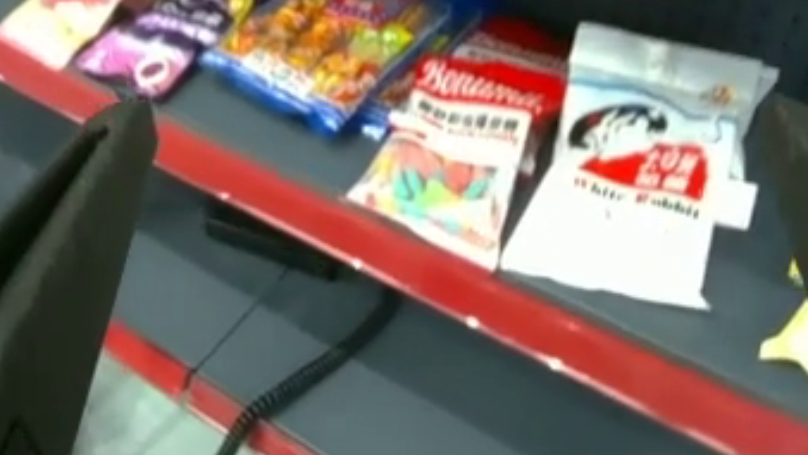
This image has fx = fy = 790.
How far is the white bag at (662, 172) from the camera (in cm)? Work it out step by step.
True span ≈ 14.1 cm
Opposite edges: (557, 149), (757, 194)
Span in pixels = √((757 - 557)² + (194 - 149)²) = 205 px
Distance = focal length × true span / span in pixels = 790 × 14.1 / 205 = 54.3 cm
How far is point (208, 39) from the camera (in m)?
0.734
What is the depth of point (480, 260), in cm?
55.4
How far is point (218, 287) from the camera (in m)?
1.035
